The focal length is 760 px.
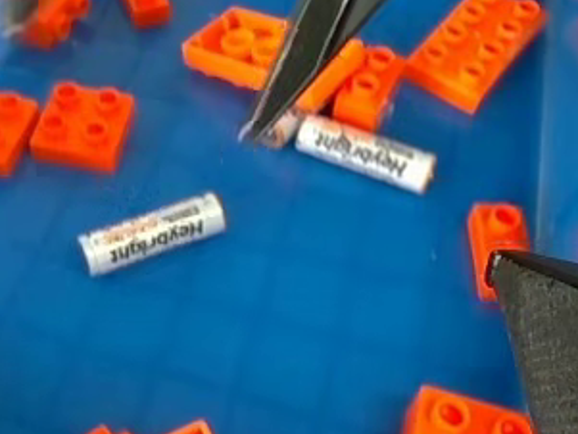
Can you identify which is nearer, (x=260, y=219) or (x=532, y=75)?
(x=260, y=219)

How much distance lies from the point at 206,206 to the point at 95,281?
42 mm

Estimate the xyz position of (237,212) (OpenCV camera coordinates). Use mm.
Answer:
(-17, -2, 250)

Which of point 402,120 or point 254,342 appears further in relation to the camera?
point 402,120

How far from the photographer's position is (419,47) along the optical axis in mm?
302

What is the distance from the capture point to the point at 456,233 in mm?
254

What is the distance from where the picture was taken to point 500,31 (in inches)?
11.55

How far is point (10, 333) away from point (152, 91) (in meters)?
0.107

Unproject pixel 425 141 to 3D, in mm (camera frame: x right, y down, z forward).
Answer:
(46, -26, 275)

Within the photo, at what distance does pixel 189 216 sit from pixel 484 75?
0.118 meters

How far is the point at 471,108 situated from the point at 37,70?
0.523ft

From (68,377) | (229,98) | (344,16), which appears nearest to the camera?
(344,16)

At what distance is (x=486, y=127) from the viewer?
28.1 centimetres

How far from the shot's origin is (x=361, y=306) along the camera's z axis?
0.235 metres

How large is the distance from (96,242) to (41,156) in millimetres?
45

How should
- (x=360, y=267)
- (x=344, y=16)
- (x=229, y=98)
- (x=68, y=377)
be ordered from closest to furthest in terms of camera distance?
(x=344, y=16) < (x=68, y=377) < (x=360, y=267) < (x=229, y=98)

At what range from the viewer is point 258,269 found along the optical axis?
23.8 centimetres

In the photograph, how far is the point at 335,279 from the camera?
0.785 feet

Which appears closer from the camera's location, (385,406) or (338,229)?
(385,406)

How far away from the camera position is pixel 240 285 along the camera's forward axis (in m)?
0.235

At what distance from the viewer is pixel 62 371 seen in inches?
8.31

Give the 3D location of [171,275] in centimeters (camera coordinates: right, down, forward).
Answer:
(-3.7, 1.8, 23.4)

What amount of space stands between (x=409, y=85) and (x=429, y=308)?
0.303ft
